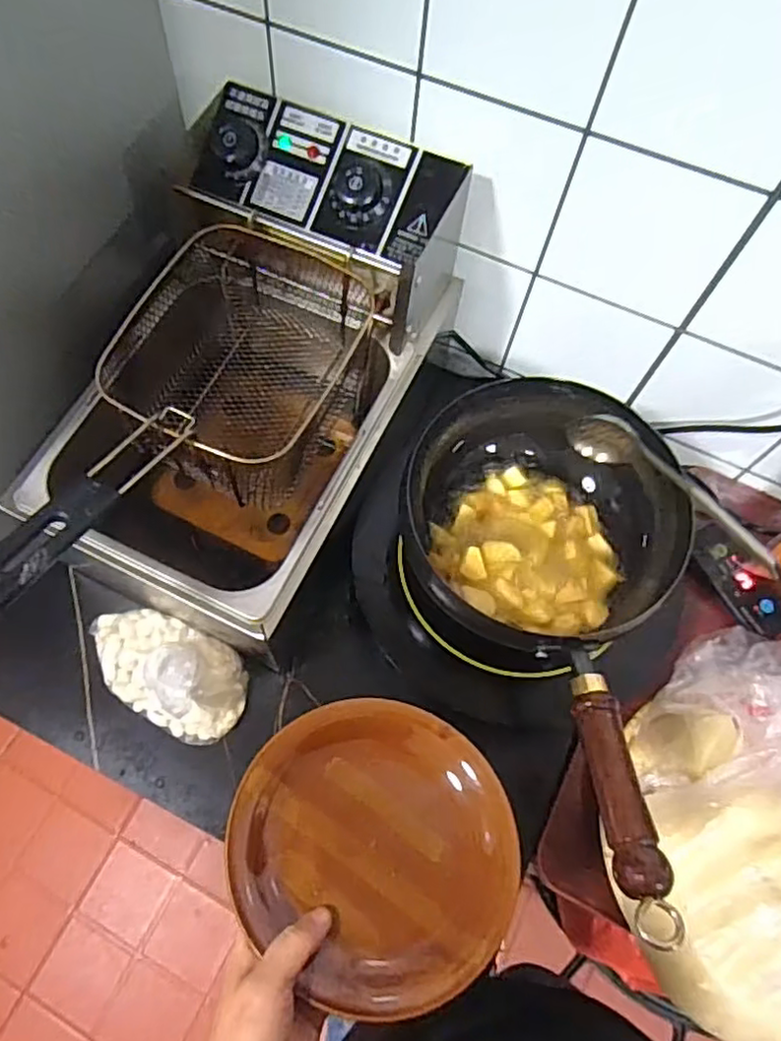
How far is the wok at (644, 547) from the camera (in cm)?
54.3
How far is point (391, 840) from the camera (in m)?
0.413
